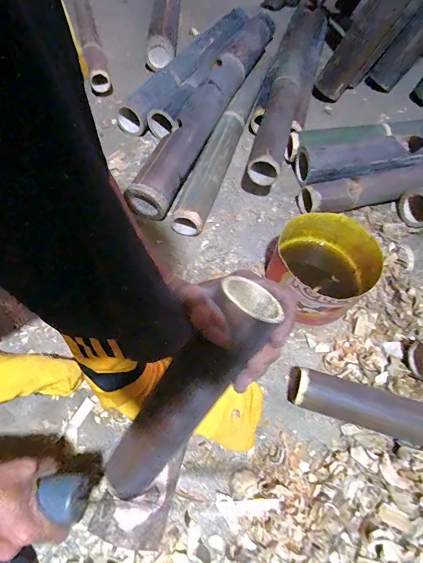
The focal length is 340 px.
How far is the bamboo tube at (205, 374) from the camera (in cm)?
28.5
